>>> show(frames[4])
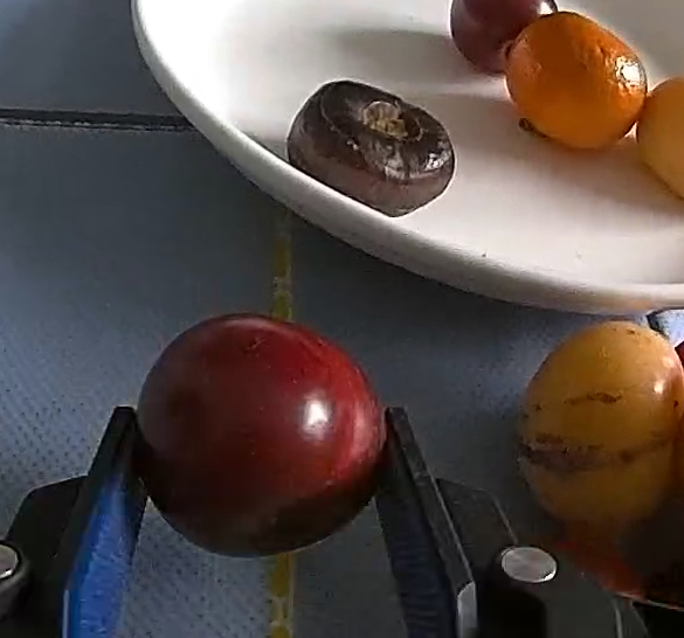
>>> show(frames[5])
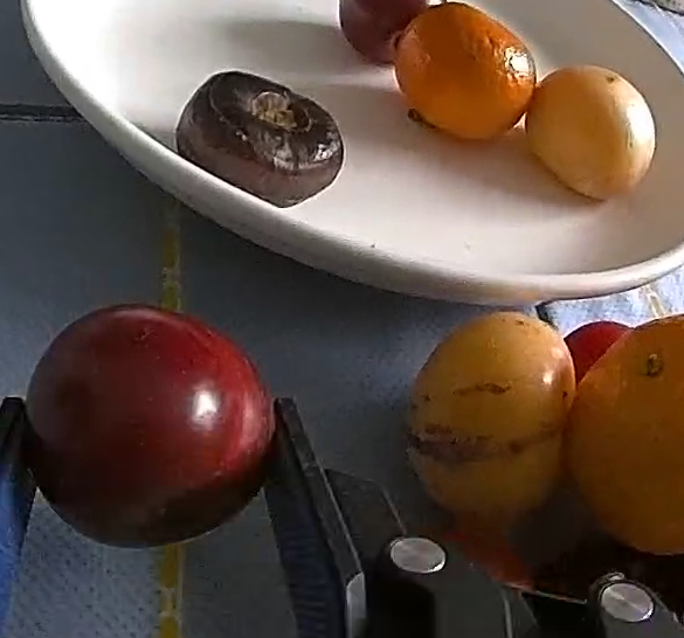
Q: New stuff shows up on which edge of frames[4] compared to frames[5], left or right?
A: left
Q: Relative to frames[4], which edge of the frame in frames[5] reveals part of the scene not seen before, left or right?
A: right
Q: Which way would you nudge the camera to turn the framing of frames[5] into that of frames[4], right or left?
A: left
